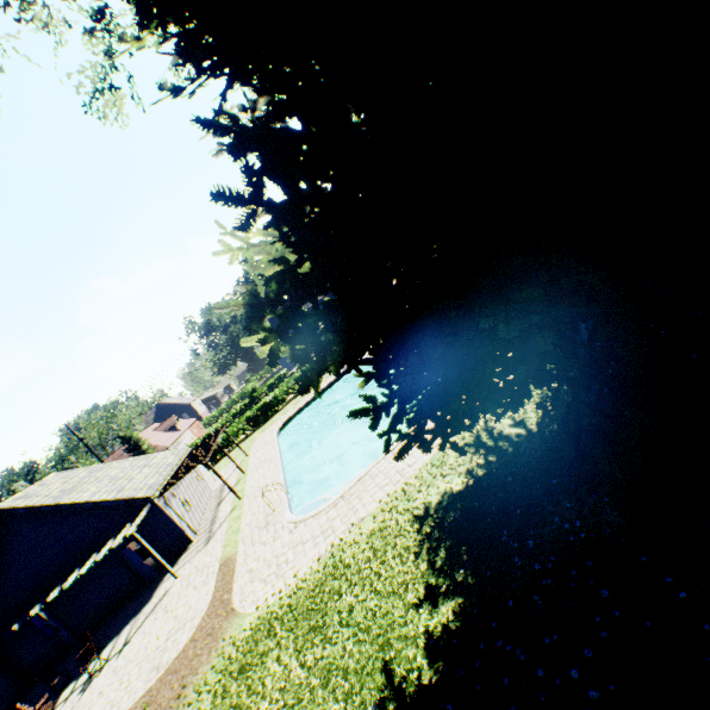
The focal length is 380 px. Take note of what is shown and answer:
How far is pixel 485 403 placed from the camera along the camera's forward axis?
5.98m

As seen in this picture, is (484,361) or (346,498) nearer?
(484,361)

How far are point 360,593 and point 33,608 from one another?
59.5 ft

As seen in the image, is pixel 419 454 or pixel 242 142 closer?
pixel 242 142

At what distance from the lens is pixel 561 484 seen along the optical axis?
7.58m

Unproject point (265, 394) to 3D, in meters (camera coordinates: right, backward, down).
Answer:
(-13.16, -55.78, 5.90)

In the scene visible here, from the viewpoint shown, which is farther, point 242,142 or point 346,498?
point 346,498

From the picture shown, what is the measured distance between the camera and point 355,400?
3438cm

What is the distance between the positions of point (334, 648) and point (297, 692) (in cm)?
100

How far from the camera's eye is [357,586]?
9076 mm

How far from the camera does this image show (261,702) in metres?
8.04

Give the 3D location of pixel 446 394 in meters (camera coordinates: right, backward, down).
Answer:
(1.24, -5.18, 0.55)

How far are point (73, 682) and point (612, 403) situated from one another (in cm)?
2243

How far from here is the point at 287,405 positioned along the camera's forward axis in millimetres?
38765

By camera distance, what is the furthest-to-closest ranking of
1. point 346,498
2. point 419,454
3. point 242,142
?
point 346,498, point 419,454, point 242,142

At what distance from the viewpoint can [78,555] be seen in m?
19.6

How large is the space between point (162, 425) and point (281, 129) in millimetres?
71406

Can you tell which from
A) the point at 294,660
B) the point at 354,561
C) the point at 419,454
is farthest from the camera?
the point at 419,454

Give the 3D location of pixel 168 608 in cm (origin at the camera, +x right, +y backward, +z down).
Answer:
(-762, -1553, 1037)

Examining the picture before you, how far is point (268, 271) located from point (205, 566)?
46.8 feet

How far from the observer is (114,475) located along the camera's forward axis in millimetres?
23163

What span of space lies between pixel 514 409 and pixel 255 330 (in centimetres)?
493

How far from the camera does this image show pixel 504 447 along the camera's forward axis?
32.3 ft
